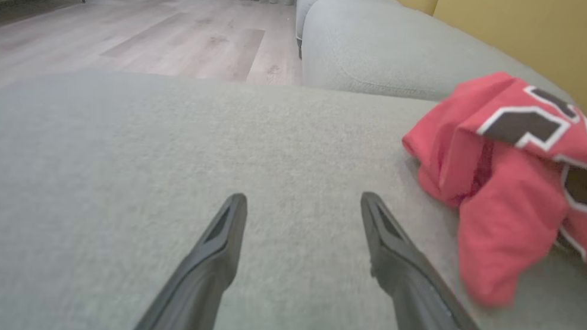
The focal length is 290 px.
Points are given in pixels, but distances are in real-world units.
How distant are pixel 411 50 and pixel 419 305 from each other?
0.689m

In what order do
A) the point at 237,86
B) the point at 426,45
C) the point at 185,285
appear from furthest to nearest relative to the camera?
the point at 426,45 → the point at 237,86 → the point at 185,285

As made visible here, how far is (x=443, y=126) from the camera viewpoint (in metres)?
0.175

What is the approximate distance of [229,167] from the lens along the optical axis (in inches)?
8.17

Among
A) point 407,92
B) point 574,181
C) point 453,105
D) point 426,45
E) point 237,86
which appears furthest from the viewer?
point 426,45

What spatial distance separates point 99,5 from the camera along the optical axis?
90.35 inches

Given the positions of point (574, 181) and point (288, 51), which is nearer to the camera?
point (574, 181)

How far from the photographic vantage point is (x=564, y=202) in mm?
128

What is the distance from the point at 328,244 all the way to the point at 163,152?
138 millimetres

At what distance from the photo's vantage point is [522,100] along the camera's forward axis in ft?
0.463

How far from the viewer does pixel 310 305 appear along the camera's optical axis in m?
0.133

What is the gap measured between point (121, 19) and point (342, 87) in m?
2.086

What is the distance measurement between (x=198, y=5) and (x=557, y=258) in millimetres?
3150

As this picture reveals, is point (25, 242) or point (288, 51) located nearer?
point (25, 242)

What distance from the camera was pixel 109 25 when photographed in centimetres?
185.4

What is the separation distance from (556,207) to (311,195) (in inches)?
5.00

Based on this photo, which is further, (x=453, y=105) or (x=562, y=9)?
(x=562, y=9)

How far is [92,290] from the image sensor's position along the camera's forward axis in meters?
0.131

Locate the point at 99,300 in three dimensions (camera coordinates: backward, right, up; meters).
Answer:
(-0.128, -0.088, -0.061)

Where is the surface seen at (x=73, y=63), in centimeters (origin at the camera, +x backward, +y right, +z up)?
(-131.4, -98.1, 45.2)

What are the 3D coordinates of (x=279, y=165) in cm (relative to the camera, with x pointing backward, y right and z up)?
(-21.3, -1.0, -0.1)

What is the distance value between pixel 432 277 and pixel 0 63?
179.8 centimetres

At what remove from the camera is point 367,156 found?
0.763 feet
